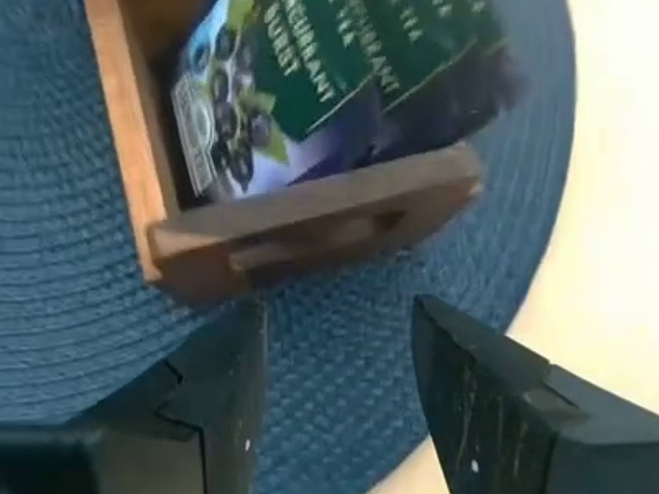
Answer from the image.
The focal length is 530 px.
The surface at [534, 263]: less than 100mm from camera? No
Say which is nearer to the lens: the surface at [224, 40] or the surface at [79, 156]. The surface at [224, 40]
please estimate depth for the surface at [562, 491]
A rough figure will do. 60mm
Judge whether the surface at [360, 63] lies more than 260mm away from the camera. No
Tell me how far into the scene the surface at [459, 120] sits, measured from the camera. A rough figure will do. 117mm
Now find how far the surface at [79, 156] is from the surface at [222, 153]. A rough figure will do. 70mm
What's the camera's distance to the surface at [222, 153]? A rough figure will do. 132mm
